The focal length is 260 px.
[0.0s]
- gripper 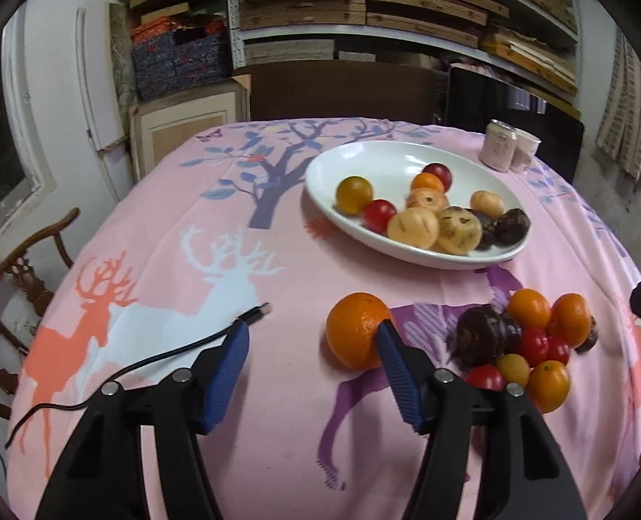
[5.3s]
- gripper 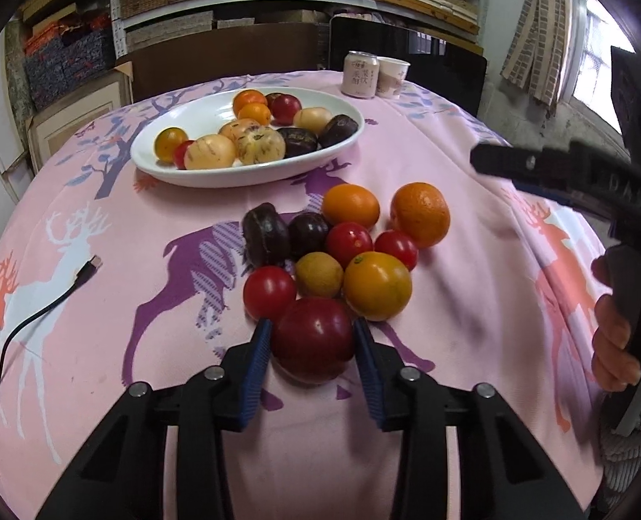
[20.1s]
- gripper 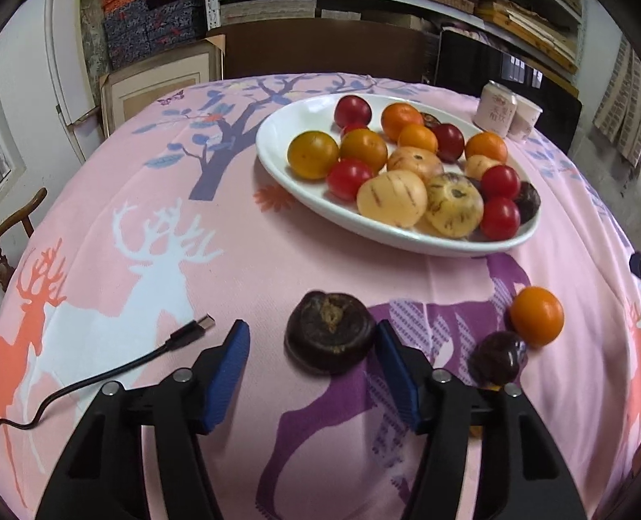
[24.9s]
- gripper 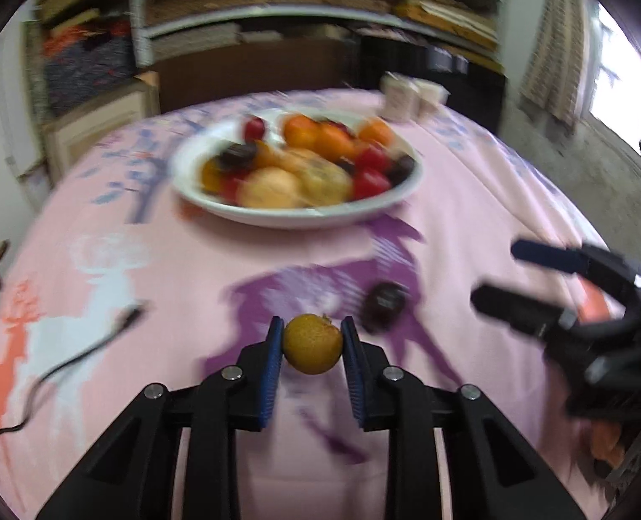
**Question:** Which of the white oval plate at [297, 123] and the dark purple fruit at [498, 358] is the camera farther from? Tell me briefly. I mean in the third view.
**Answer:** The white oval plate is the more distant one.

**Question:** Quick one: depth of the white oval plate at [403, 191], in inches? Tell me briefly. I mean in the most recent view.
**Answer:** Roughly 7.5 inches.

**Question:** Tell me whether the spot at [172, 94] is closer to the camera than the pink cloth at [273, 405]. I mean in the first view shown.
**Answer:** no

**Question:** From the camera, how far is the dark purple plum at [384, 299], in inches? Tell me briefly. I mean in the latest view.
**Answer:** 5.5 inches or so.

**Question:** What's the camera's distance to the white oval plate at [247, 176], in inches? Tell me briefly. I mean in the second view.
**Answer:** Roughly 6.8 inches.

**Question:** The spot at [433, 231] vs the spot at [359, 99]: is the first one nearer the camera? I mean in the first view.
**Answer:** yes

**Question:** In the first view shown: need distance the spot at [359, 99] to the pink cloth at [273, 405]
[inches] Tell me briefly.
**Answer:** Approximately 45.0 inches.

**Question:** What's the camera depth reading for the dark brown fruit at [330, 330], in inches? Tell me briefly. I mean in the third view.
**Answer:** Its depth is about 4.2 inches.

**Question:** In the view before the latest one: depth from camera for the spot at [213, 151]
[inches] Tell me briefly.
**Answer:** Depth: 9.0 inches.

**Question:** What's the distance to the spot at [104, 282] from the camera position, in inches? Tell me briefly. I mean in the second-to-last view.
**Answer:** The camera is 5.1 inches from the spot at [104, 282].

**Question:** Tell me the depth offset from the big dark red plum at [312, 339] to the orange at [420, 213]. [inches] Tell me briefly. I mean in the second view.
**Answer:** The gap is 2.2 inches.

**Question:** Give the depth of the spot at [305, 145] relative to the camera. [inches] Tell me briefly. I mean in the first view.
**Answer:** 15.9 inches, roughly.

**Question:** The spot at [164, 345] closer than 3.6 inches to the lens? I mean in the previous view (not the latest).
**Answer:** no

